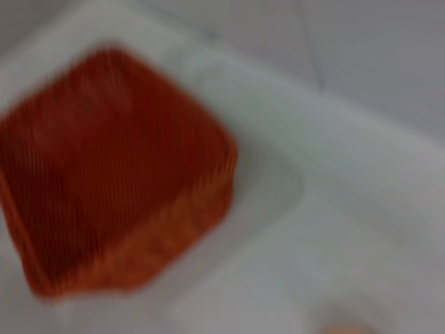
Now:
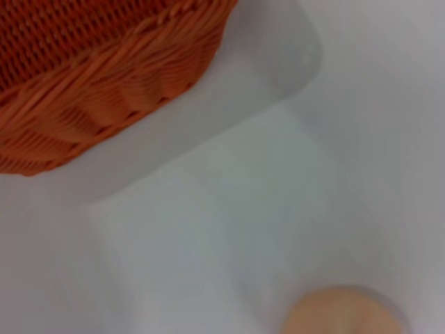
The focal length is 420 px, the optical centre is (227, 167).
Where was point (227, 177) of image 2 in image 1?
[264, 273]
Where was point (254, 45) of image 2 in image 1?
[267, 174]
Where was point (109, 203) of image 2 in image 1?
[180, 310]
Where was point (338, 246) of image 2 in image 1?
[359, 312]
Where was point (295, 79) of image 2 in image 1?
[301, 192]
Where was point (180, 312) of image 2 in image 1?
out of view
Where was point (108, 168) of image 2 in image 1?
[177, 283]
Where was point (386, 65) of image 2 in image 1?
[364, 169]
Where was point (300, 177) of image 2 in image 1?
[319, 263]
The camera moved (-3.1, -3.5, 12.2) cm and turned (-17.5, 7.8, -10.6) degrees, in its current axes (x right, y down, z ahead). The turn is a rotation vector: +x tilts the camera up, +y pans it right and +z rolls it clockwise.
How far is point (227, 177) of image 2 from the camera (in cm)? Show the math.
Match in image 1: (264, 273)
Lens distortion: small
With the camera's turn undone = (264, 273) rotated by (17.5, -7.8, 10.6) degrees = (199, 143)
Disparity in y = 143 - 177 = -34 px
Pixels from centre = 143 - 167 = -24 px
Depth = (focal length * move down - pixels from centre * move ahead) / disparity = (420 * (-3.5) - (-24) * 12.2) / (-34) = (-1470 - (-292.8)) / (-34) = -1177.2 / (-34) = 34.6 cm
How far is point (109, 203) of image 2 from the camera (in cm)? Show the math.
Match in image 1: (180, 310)
Lens distortion: small
With the camera's turn undone = (180, 310) rotated by (17.5, -7.8, 10.6) degrees = (111, 163)
Disparity in y = 163 - 203 = -40 px
Pixels from centre = 163 - 167 = -4 px
Depth = (focal length * move down - pixels from centre * move ahead) / disparity = (420 * (-3.5) - (-4) * 12.2) / (-40) = (-1470 - (-48.8)) / (-40) = -1421.2 / (-40) = 35.5 cm
